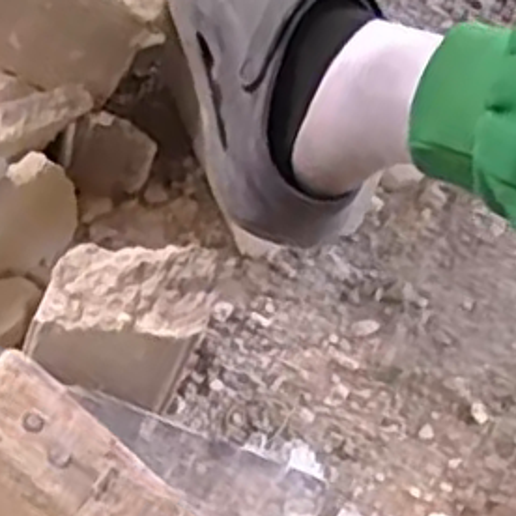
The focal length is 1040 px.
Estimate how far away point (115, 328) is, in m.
0.667
